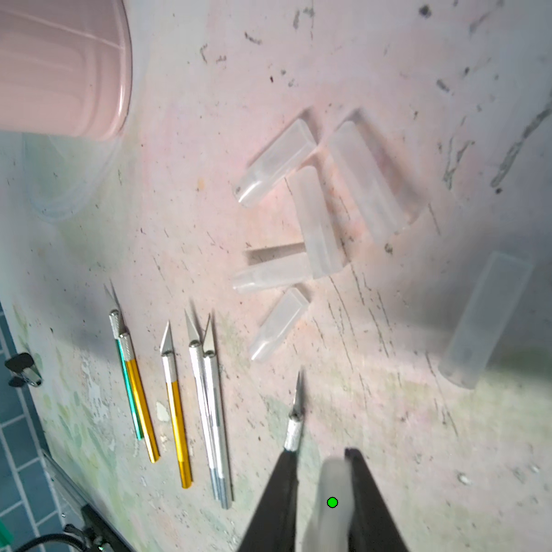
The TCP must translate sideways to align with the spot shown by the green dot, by 0.4 cm right.
